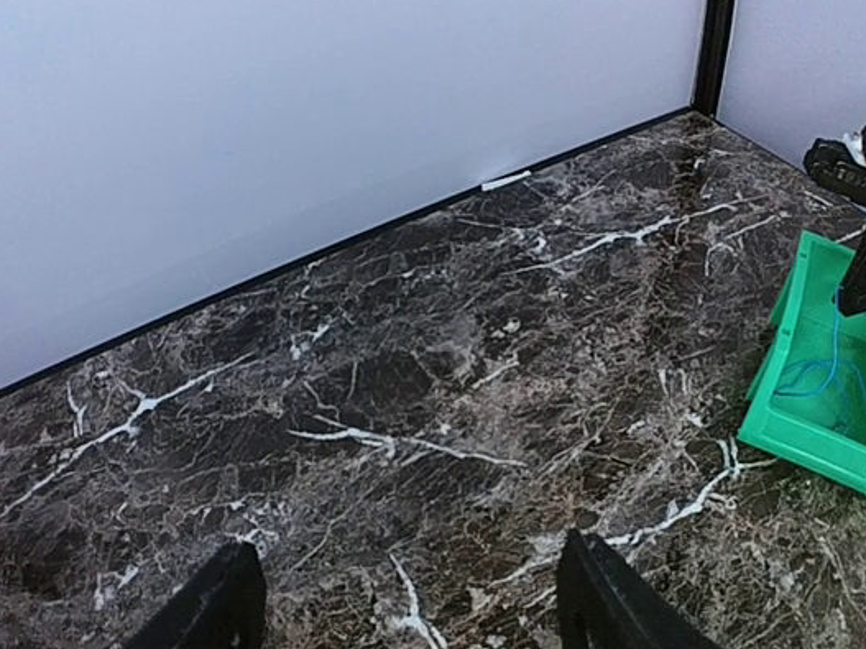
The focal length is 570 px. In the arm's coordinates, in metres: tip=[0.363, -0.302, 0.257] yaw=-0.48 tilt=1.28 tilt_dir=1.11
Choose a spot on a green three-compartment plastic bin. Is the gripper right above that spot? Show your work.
Green three-compartment plastic bin: pixel (842, 395)
Where the gripper would land: below the picture
Gap right in the picture ≈ 0.326 m
Gap up in the picture ≈ 0.162 m
Picture right, in the arm's axes = (cos(yaw), sin(yaw)) = (cos(-0.48), sin(-0.48)) = (0.887, -0.462)
Picture up, in the arm's axes = (-sin(yaw), cos(yaw)) = (0.462, 0.887)
Move = gap right * picture right + gap up * picture up = 0.326 * (0.887, -0.462) + 0.162 * (0.462, 0.887) = (0.364, -0.007) m
Target = tip + move = (0.363, -0.302) + (0.364, -0.007) = (0.727, -0.309) m
Distance to move = sqrt(0.364^2 + (-0.007)^2) = 0.364 m
Lined up (within 0.02 m)? 0.364 >= 0.02, so no
